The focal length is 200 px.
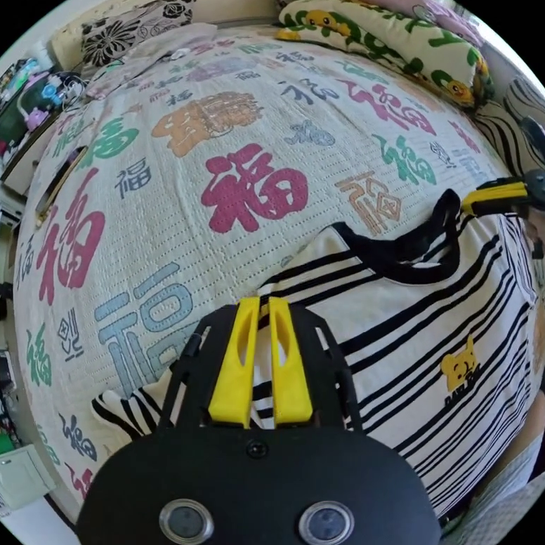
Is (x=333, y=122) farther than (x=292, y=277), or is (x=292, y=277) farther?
(x=333, y=122)

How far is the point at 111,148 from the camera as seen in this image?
28.3cm

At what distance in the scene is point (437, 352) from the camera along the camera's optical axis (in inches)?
7.15

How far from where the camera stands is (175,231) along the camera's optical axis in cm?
22.6

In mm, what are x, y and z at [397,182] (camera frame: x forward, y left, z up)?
(250, -188, 139)

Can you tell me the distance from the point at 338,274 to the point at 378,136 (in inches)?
11.38

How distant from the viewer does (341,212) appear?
0.769 feet

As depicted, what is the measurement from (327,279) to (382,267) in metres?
0.065

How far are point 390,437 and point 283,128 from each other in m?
0.455

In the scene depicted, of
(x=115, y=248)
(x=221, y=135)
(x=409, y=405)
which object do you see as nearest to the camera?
(x=409, y=405)

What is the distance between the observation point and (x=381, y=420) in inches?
6.36

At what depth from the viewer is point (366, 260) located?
0.639 feet

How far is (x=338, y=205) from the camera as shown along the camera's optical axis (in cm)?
23.7

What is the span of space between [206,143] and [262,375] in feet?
1.090

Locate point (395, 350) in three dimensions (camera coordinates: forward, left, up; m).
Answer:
(0.184, -0.137, -0.082)

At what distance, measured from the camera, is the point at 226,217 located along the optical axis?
229mm

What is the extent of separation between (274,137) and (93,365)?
1.374 ft

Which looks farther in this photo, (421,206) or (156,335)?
(421,206)

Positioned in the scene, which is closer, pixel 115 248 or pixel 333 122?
pixel 115 248

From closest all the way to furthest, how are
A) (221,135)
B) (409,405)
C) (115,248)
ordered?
1. (409,405)
2. (115,248)
3. (221,135)

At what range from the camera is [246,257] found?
0.711ft

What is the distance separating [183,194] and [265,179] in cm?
11.0

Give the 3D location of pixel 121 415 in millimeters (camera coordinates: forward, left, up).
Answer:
(159, 189, -174)
